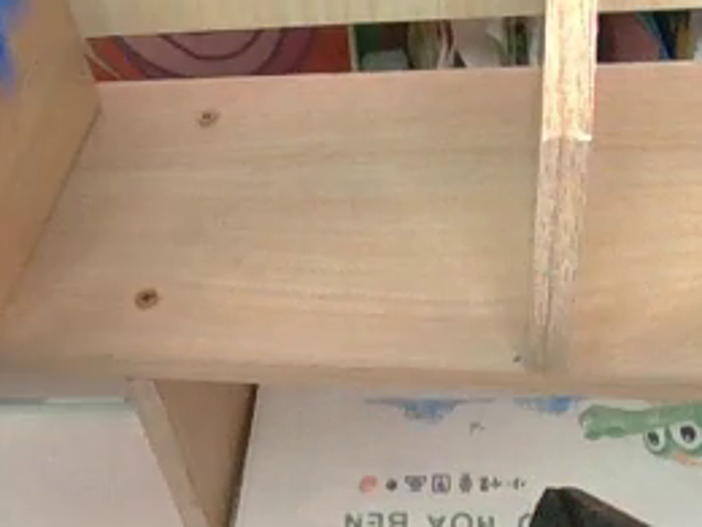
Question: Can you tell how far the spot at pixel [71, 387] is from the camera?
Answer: Roughly 25.1 inches from the viewpoint.

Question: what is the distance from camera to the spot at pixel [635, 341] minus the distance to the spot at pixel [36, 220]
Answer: Close to -2.3 inches.

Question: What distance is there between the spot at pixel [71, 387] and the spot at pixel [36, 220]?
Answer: approx 10.9 inches

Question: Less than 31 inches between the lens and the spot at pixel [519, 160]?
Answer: Yes

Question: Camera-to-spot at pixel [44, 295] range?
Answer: Depth: 14.3 inches.

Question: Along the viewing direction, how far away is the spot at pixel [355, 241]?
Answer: Approximately 14.4 inches.

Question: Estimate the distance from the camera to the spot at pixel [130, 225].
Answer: It's about 15.1 inches away.

